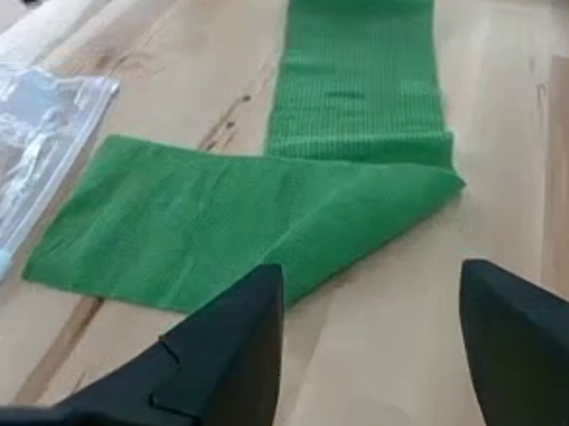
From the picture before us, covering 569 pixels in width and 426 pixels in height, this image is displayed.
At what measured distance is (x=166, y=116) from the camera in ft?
1.182

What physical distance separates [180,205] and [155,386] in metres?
0.248

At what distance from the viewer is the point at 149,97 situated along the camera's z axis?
14.65 inches

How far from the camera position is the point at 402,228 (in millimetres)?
298

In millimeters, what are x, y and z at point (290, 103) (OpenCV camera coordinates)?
(4, -66, 371)

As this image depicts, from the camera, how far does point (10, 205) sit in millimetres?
308

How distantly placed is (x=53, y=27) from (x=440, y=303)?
1.050ft

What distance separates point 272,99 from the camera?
37.3 cm

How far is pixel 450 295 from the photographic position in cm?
27.6

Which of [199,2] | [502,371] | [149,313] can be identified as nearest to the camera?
[502,371]

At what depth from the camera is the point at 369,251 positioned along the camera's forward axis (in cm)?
29.2

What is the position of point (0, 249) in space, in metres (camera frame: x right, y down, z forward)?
(-0.129, 0.016, 0.289)

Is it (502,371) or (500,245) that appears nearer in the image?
(502,371)

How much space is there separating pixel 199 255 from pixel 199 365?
0.724 ft

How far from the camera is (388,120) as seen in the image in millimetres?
361

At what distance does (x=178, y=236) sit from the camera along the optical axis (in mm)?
296

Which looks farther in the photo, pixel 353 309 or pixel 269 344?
pixel 353 309

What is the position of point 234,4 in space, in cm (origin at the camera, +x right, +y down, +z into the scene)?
(-3.7, -15.4, 45.5)

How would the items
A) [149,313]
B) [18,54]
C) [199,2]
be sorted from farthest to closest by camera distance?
[199,2] > [18,54] > [149,313]

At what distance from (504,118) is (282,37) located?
15.8cm

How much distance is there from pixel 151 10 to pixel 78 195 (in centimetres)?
19.0

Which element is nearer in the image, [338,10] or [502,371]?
[502,371]

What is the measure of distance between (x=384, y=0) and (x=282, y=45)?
8.7 centimetres
